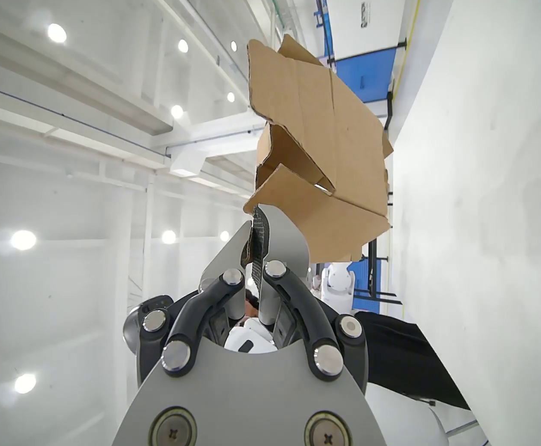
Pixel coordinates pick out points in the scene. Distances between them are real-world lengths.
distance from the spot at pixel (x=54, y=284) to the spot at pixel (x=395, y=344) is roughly 5.06m
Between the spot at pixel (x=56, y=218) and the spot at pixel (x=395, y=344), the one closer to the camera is the spot at pixel (x=395, y=344).
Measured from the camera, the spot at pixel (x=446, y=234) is 0.39m away.
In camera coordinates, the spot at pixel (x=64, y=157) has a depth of 3.52m.
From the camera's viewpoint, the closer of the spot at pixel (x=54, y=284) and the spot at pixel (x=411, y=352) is the spot at pixel (x=411, y=352).
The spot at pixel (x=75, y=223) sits 3.65m from the camera.
